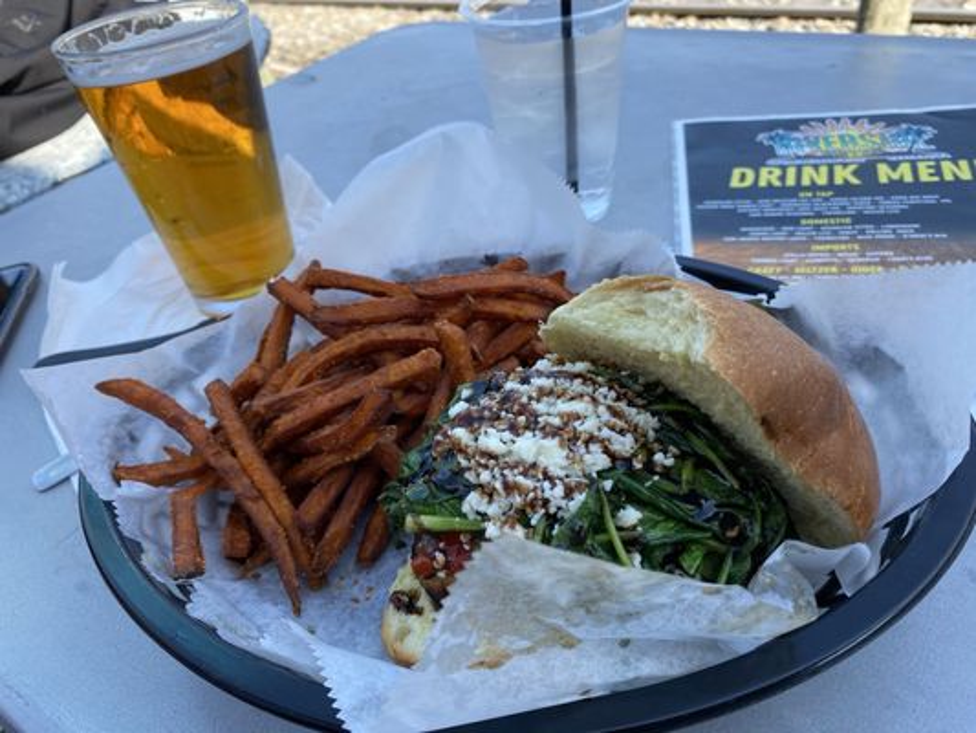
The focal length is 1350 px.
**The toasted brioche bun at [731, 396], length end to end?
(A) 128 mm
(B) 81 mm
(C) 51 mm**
(A)

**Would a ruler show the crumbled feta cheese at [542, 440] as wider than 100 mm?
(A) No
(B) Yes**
(A)

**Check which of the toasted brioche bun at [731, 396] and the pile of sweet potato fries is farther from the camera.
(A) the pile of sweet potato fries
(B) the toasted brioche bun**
(A)

